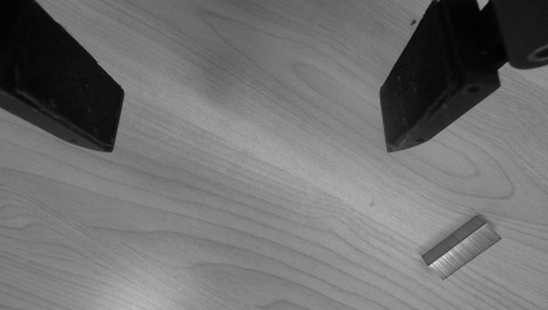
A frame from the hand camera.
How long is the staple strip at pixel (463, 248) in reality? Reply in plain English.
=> 1.5 inches.
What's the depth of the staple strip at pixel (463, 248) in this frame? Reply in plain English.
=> That's 5.5 inches.
